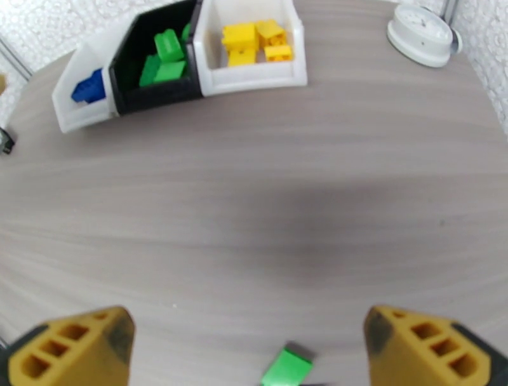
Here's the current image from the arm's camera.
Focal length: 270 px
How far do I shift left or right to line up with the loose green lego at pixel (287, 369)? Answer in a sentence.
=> I need to move sideways to line up with the loose green lego at pixel (287, 369), and the move is 2.9 centimetres right.
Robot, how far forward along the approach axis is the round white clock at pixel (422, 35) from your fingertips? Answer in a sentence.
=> The approach depth from the fingertips to the round white clock at pixel (422, 35) is about 26.9 centimetres.
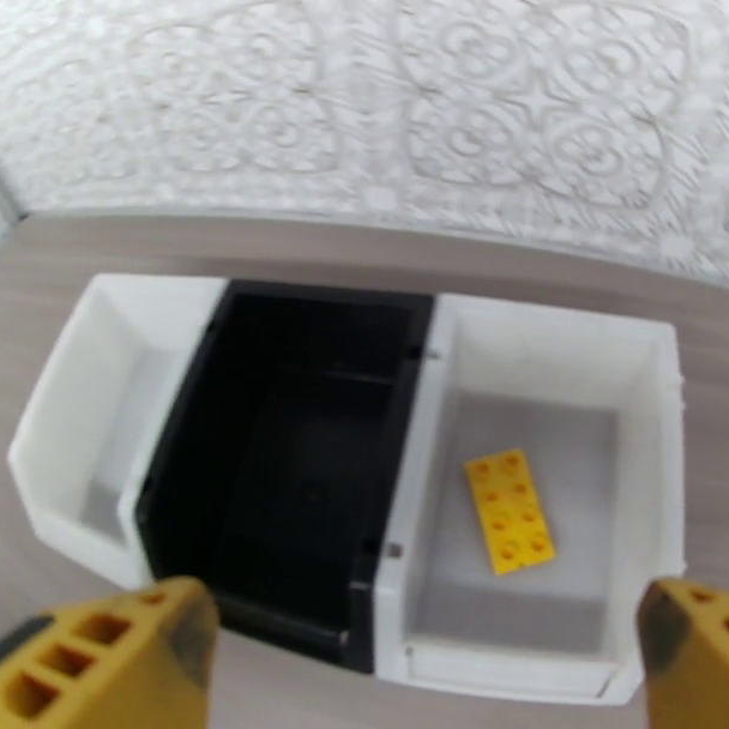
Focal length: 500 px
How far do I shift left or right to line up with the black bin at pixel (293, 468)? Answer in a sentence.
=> I need to move sideways to line up with the black bin at pixel (293, 468), and the move is 8.3 centimetres left.
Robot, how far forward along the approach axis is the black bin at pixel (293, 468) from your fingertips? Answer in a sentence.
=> The approach depth from the fingertips to the black bin at pixel (293, 468) is about 16.8 centimetres.
